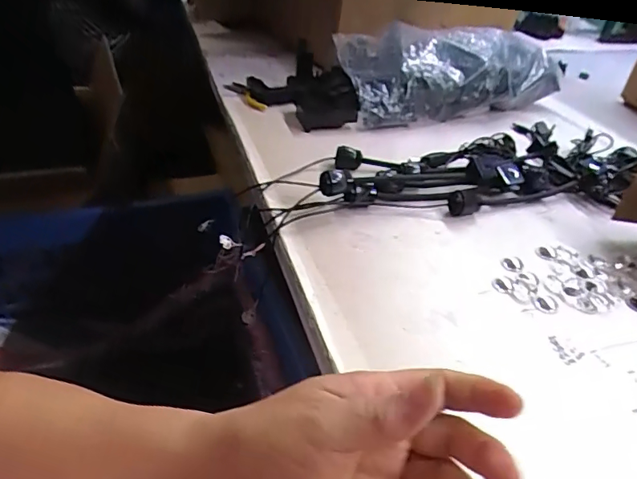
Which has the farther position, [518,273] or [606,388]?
[518,273]

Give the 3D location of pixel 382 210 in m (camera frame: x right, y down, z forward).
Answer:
(0.073, -0.033, 0.553)

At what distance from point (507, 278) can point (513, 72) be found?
1.518ft

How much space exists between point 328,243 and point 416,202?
12.9cm

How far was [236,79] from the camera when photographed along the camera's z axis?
2.672 ft

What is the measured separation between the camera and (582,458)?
0.33 m

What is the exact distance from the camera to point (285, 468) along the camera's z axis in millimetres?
202

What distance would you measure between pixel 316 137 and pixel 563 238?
35.7 cm

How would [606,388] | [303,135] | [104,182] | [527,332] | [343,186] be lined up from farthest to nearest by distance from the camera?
[104,182] > [303,135] > [343,186] > [527,332] > [606,388]

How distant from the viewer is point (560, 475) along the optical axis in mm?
315

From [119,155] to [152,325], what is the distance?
0.40m

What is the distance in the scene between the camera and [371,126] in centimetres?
72.5

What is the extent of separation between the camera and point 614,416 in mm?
358

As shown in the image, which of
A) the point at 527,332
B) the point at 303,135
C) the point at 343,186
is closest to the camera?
the point at 527,332

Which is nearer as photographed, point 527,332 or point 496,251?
point 527,332

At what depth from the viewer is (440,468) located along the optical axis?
0.23m

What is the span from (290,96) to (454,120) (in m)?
0.27

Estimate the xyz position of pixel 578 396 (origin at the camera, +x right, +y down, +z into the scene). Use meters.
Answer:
(0.197, 0.119, 0.368)

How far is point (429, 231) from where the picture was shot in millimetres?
528

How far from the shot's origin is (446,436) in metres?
0.23

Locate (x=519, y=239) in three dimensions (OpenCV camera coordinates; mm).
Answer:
(218, 0, 525)

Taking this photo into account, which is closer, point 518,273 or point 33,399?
point 33,399

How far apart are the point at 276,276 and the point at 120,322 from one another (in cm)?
45.8
